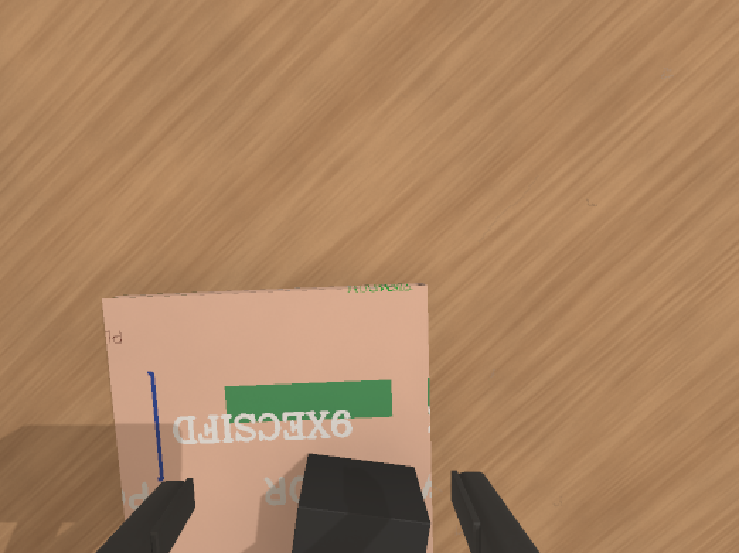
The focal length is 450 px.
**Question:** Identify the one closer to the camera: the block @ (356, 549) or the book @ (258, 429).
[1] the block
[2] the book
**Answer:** 1

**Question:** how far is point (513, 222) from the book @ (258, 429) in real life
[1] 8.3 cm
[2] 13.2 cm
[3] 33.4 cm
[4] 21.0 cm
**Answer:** 2

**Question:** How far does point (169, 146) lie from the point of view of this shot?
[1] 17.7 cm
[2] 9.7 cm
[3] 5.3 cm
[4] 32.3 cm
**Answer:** 1

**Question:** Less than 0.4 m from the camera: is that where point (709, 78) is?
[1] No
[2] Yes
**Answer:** 2

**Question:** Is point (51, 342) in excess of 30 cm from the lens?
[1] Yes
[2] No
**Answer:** 2

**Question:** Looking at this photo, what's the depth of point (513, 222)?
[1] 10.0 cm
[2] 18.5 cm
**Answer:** 2

